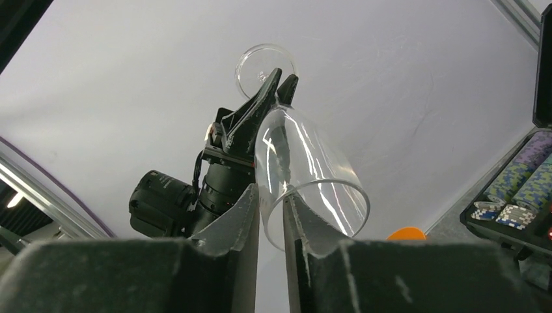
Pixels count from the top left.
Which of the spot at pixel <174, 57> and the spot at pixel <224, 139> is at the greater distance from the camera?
The spot at pixel <174, 57>.

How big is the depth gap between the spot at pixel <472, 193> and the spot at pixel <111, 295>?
Approx. 53.5 centimeters.

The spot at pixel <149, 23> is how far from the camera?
Approx. 59.7 centimeters.

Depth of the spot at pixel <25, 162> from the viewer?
Approx. 64.5 centimeters.

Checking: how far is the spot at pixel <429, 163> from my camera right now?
Approx. 65.6 centimeters.

